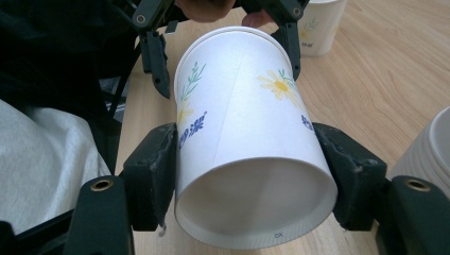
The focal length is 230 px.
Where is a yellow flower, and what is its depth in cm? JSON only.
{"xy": [275, 83], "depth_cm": 8.4}
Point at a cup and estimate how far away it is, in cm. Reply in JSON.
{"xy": [257, 189], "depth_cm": 7.2}
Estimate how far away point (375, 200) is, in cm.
6.7
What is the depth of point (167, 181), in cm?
7.6
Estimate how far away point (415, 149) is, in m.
0.137
